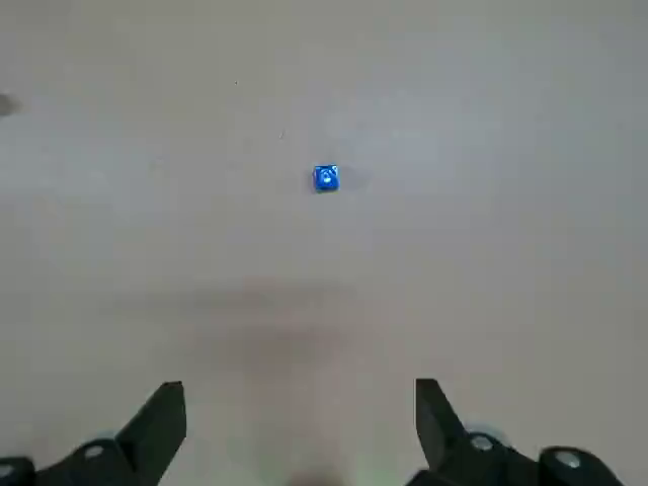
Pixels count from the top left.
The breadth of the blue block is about 3.6 centimetres.
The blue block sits 56.0 centimetres from the camera.
